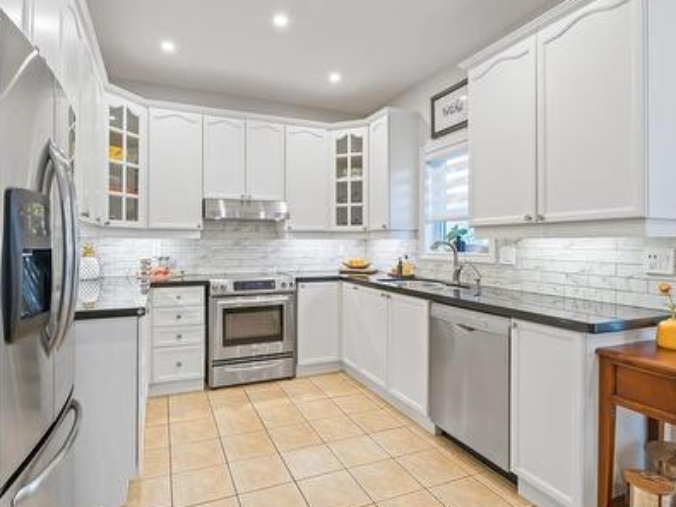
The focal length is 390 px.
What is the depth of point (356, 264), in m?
4.012
